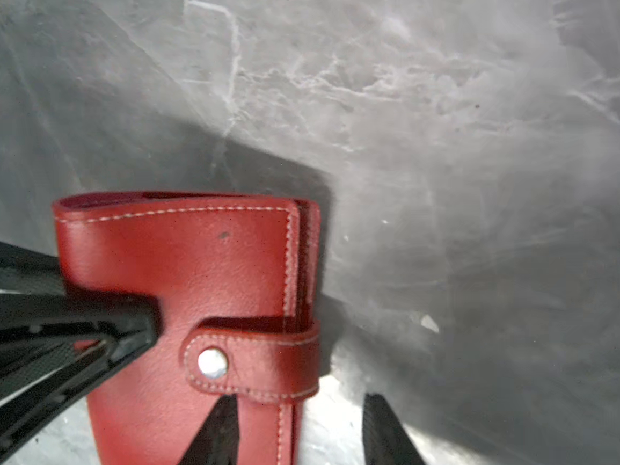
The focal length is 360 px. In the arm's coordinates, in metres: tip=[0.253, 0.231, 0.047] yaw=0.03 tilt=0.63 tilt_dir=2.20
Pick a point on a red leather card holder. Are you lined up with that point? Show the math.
Red leather card holder: at (221, 254)
Spot straight below the gripper: (312, 389)
Offset right in the picture ≈ -0.024 m
Offset up in the picture ≈ 0.038 m
Picture right, in the arm's axes = (cos(yaw), sin(yaw)) = (cos(0.03), sin(0.03)) = (1.000, 0.030)
Picture up, in the arm's axes = (-sin(yaw), cos(yaw)) = (-0.030, 1.000)
Move = offset right × picture right + offset up × picture up = -0.024 × (1.000, 0.030) + 0.038 × (-0.030, 1.000) = (-0.025, 0.037) m
Goal = tip + move = (0.253, 0.231) + (-0.025, 0.037) = (0.228, 0.268) m
Length of the move = √((-0.025)² + 0.037²) = 0.045 m
Lined up (within 0.02 m)? 0.045 ≥ 0.02, so no
